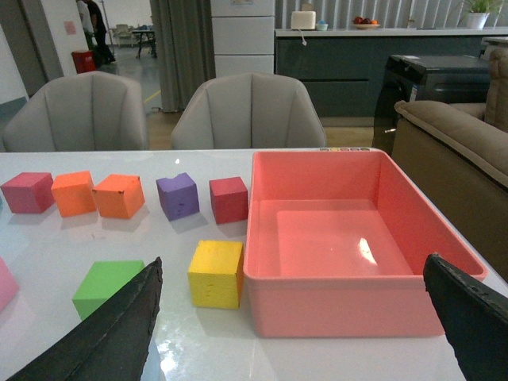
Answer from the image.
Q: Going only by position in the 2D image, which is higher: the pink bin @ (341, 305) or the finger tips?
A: In the 2D image, the finger tips appear higher than the pink bin @ (341, 305).
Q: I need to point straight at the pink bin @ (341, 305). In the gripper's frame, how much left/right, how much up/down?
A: Go 8.3cm to the right and 19.7cm down.
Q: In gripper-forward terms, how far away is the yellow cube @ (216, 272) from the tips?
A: About 20.3cm.
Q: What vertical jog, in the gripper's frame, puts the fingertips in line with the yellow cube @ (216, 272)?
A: Go 19.9cm down.
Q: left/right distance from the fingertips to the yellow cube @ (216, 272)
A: From here, 5.4cm to the left.
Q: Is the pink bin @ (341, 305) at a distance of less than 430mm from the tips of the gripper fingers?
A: Yep.
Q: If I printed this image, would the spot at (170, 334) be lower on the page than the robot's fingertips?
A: Yep.
